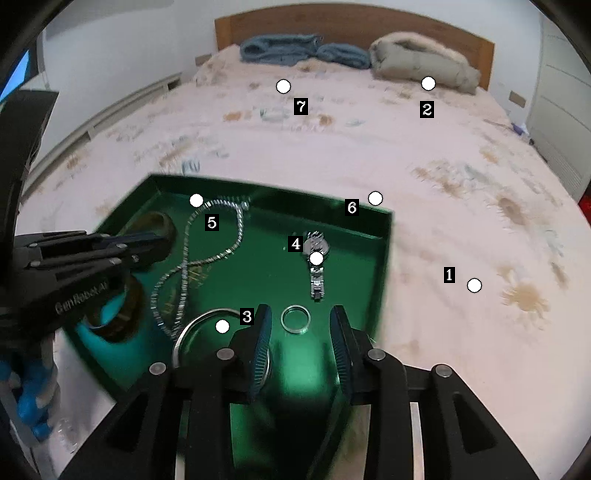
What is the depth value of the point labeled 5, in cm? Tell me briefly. Close to 24.6 centimeters.
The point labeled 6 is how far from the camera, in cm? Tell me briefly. The depth is 23.2 centimeters.
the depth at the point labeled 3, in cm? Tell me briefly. It's roughly 15.3 centimeters from the lens.
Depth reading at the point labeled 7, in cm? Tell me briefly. The depth is 62.2 centimeters.
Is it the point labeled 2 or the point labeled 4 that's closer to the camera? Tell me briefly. The point labeled 4 is nearer the lens.
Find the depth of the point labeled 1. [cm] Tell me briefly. The point labeled 1 sits about 15.8 centimeters away.
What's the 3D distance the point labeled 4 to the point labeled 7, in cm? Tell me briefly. About 71.9 centimeters apart.
